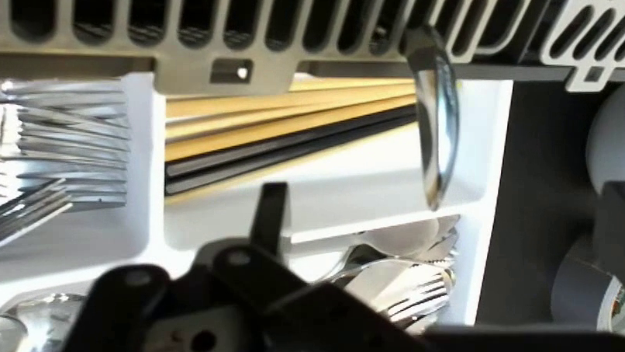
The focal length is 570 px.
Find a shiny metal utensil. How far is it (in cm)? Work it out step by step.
Position in the image: (436, 89)
Edges: (418, 119), (459, 113)
Span in pixels = √((459 − 418)² + (119 − 113)²) = 41 px
Physical span ≈ 1.1 cm
Distance from the camera = focal length × physical span / span in pixels = 570 × 1.1 / 41 = 15.3 cm
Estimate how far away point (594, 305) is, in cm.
51.2
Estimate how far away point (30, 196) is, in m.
0.247
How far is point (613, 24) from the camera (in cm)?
24.4
